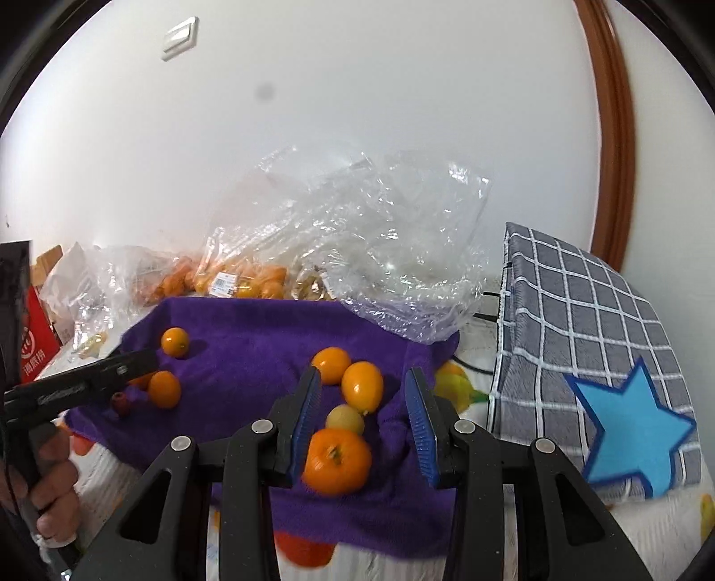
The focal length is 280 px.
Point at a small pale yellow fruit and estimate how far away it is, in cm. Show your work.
Position in the image: (344, 419)
Endpoints: (328, 414), (364, 422)
Size in pixels = √((364 - 328)² + (422 - 414)²) = 37 px
True size ≈ 2.5 cm
Distance = focal length · true size / size in pixels = 280 · 2.5 / 37 = 18.9 cm
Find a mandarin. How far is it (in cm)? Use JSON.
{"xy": [338, 463], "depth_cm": 13.0}
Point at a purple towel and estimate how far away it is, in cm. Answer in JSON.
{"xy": [250, 349], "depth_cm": 27.2}
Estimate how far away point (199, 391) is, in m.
0.216
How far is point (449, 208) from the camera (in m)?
0.229
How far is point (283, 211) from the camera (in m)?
0.379
